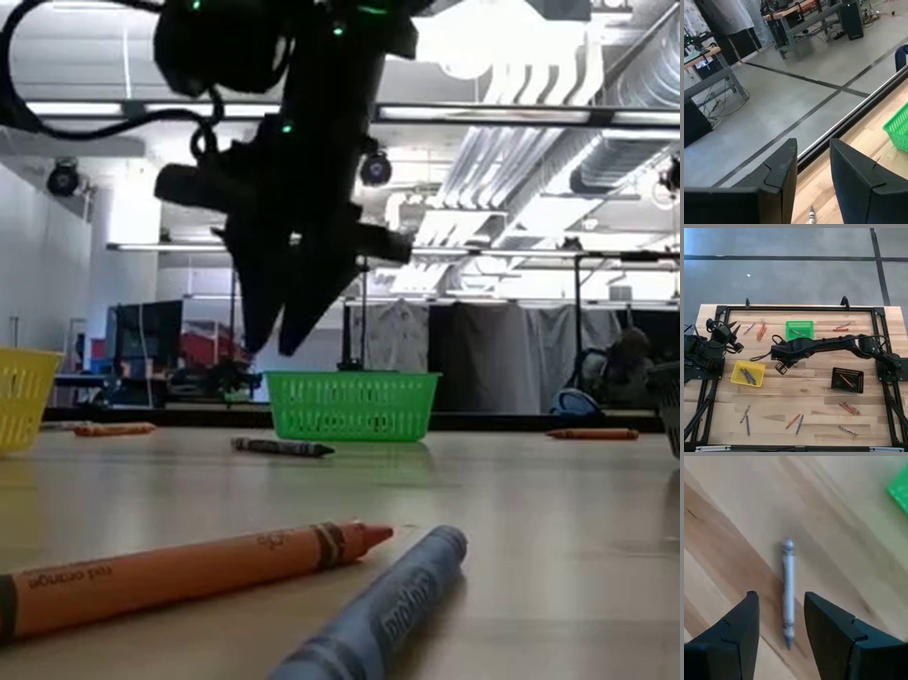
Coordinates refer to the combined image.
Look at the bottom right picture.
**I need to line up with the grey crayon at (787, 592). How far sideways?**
right 0.7 cm

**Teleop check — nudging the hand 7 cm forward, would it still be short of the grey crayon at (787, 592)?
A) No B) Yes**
A

